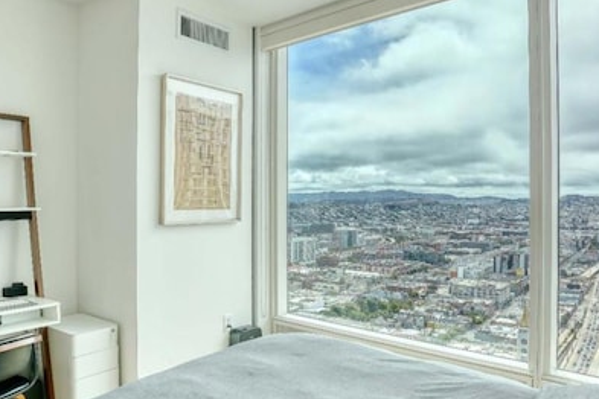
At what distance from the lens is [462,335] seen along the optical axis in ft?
9.37

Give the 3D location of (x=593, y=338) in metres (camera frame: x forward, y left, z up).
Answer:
(2.38, -1.51, -0.72)

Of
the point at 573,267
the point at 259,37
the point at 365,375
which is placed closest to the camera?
the point at 365,375

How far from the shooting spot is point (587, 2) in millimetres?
2455

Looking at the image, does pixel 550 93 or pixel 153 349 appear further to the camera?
pixel 153 349

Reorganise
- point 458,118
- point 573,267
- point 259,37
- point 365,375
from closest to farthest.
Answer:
point 365,375 → point 573,267 → point 458,118 → point 259,37

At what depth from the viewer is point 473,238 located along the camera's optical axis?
2.85 m

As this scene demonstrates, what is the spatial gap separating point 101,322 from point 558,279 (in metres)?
2.77

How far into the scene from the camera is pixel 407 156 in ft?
10.4

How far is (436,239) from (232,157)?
157 centimetres

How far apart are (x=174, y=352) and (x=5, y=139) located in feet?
5.67

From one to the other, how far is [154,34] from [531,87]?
7.36 feet

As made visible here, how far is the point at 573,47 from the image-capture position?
2485mm

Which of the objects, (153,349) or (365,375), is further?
(153,349)

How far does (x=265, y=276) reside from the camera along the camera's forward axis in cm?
377

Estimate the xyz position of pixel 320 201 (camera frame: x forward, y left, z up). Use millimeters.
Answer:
(3644, -166, -24)

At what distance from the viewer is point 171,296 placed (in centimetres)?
314

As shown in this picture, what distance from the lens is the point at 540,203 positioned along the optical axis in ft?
8.28

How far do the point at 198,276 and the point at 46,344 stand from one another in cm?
101

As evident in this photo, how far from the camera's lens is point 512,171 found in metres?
2.68

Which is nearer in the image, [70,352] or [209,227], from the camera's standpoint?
[70,352]

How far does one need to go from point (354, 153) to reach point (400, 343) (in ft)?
4.45

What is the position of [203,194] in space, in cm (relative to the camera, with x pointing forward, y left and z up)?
(333, 66, 3)
